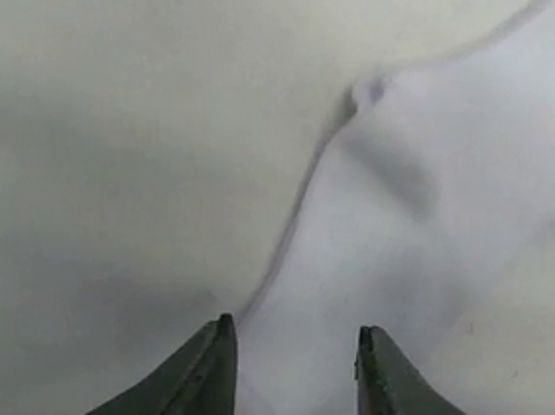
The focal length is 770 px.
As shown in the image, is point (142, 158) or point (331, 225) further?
point (331, 225)

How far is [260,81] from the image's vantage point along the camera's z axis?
0.712 ft

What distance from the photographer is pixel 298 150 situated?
0.746 ft

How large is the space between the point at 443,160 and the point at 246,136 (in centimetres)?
7.7

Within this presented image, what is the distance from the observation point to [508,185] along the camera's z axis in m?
0.279

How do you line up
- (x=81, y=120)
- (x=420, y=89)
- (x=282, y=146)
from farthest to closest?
(x=420, y=89) > (x=282, y=146) > (x=81, y=120)

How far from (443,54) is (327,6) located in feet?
0.159

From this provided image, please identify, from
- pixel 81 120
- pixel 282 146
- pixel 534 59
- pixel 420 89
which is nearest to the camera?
pixel 81 120

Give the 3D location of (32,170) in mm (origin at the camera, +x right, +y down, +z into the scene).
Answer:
(-58, -9, 188)

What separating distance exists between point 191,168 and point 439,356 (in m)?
0.123

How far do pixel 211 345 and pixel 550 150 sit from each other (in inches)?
7.97

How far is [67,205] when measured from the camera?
194 millimetres

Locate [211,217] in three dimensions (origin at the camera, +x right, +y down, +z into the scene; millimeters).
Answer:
(-18, 3, 216)

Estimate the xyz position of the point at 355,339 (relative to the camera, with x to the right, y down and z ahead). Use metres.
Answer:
(0.026, 0.044, 0.252)

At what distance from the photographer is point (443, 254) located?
26.7cm

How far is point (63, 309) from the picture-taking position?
19.8 centimetres

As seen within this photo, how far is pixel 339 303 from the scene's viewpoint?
24.5 centimetres

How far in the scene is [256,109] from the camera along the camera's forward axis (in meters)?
0.218

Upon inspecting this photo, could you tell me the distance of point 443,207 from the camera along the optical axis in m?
0.263

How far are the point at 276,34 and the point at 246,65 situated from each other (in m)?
0.013

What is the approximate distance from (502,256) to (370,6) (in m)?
0.109

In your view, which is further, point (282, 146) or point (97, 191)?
point (282, 146)

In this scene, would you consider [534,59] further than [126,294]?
Yes
